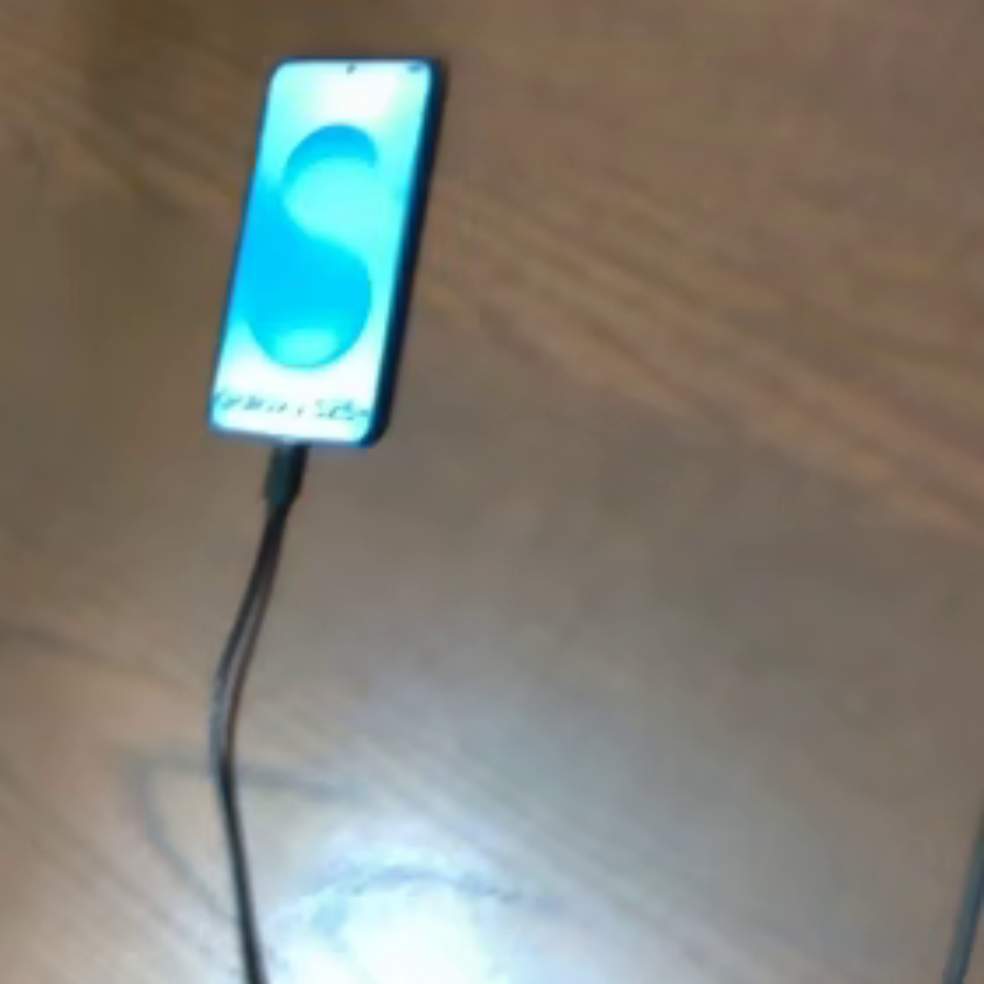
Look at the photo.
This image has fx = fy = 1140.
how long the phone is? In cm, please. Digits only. 15.6
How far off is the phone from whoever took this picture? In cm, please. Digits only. 45.5
